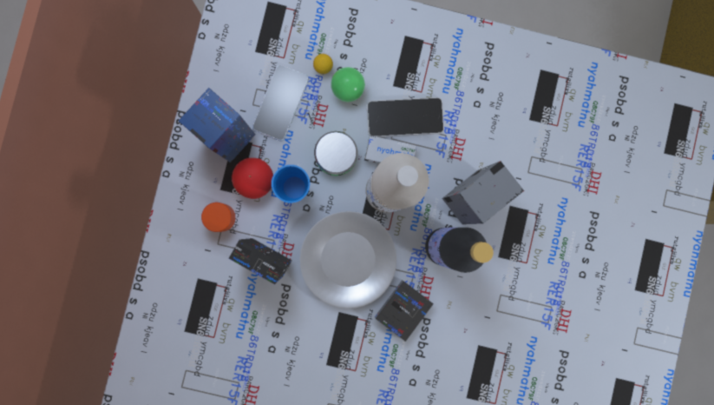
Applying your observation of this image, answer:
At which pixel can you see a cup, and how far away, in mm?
(291, 183), 1142 mm

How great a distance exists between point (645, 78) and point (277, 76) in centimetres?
75.0

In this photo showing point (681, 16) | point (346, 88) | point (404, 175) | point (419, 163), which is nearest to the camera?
point (404, 175)

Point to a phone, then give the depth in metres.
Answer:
[280,102], 1.145 metres

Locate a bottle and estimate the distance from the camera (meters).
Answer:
[397, 182], 0.862 meters

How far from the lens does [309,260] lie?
1128 mm

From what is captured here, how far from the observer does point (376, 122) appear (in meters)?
1.15

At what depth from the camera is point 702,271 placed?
2.10m

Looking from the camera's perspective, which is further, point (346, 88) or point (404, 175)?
point (346, 88)

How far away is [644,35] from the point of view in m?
2.13

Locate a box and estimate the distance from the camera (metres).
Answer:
(403, 310), 1.116 metres

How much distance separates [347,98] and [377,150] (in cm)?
11.6

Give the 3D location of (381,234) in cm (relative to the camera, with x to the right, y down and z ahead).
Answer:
(4.8, 6.2, 113.4)

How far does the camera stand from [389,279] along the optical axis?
3.702 feet

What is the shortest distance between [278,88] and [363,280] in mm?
415

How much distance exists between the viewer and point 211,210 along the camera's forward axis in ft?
3.56

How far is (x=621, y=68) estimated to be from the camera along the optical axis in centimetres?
118.6

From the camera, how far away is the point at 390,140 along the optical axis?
3.709 feet

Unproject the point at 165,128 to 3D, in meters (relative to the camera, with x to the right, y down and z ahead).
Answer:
(-0.513, -0.199, 1.545)

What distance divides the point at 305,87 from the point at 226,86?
0.515ft

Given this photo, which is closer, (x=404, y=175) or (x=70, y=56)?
(x=404, y=175)
